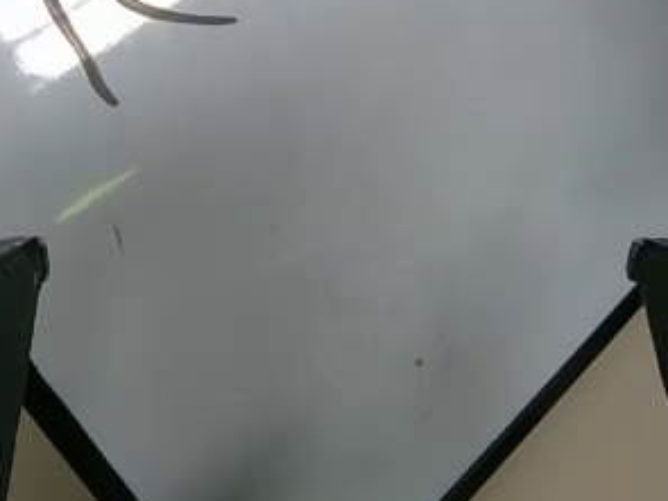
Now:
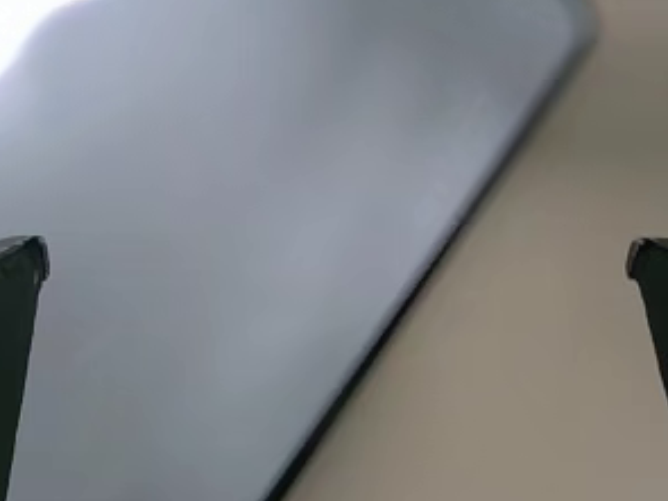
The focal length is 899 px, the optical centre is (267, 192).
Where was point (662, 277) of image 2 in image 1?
on the gripper
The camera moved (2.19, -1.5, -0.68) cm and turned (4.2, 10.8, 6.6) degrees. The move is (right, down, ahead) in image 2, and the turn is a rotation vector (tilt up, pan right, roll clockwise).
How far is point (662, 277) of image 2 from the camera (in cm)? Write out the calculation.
Match in image 1: it moves with the camera, so can't triangulate
Estimated depth ≈ 10.0 cm
